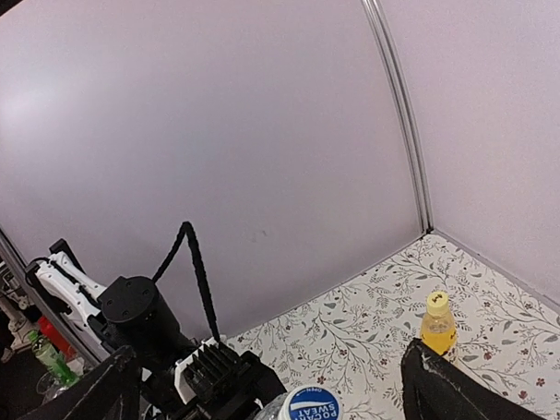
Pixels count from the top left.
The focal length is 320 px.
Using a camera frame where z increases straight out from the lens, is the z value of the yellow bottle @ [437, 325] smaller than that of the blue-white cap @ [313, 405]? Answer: no
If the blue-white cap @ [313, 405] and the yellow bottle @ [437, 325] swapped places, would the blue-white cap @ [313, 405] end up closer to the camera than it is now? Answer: no
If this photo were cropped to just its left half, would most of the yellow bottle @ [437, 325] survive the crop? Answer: no
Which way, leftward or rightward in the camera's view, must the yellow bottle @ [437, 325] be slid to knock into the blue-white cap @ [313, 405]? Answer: leftward
